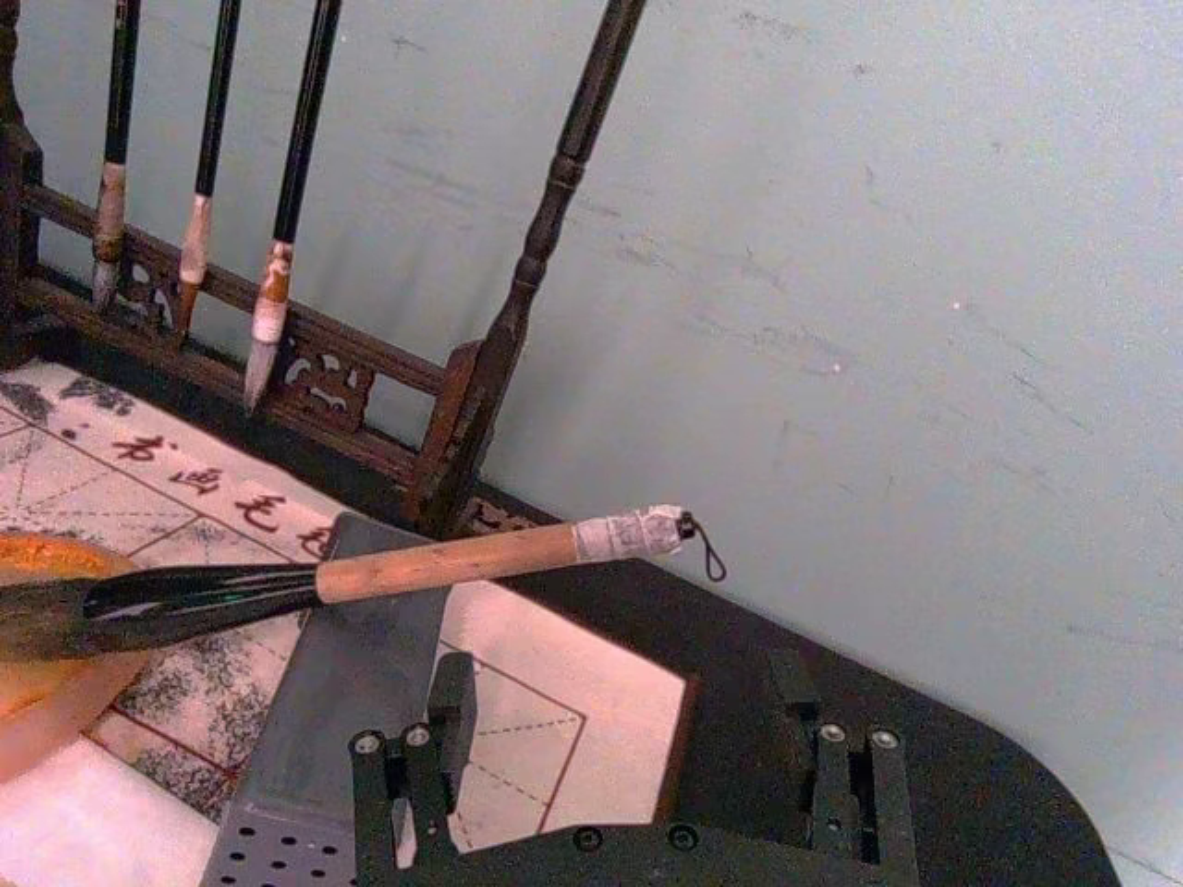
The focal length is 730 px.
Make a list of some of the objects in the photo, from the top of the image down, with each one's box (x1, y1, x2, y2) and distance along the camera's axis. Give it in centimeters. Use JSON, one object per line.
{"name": "dark wooden brush rack", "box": [0, 0, 643, 538], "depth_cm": 32.9}
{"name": "large calligraphy brush", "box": [244, 0, 342, 416], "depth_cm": 30.6}
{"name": "large calligraphy brush", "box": [92, 0, 140, 310], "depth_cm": 31.5}
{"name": "large calligraphy brush", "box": [174, 0, 240, 338], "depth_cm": 31.0}
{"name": "white calligraphy practice mat", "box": [0, 362, 686, 887], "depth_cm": 31.1}
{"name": "large calligraphy brush", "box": [0, 506, 701, 660], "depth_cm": 20.2}
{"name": "gray rectangular box", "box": [201, 514, 447, 887], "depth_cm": 21.8}
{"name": "orange bowl", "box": [0, 534, 150, 782], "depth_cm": 21.6}

